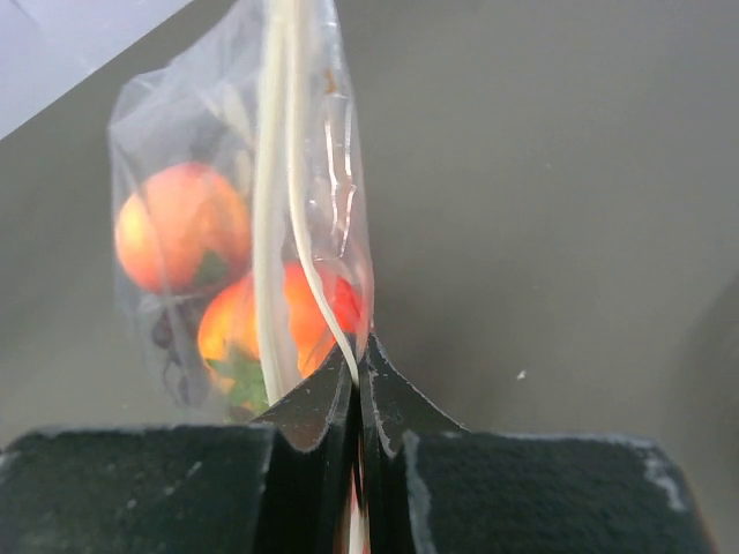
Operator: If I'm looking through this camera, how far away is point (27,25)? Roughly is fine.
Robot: The camera is 53 cm from point (27,25).
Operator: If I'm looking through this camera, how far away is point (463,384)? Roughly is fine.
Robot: The camera is 27 cm from point (463,384).
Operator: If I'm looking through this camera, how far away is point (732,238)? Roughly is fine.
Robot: The camera is 28 cm from point (732,238).
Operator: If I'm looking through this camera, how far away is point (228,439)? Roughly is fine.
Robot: The camera is 3 cm from point (228,439).
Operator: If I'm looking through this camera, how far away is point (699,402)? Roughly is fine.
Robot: The camera is 24 cm from point (699,402).
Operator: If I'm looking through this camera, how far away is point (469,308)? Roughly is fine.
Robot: The camera is 29 cm from point (469,308).
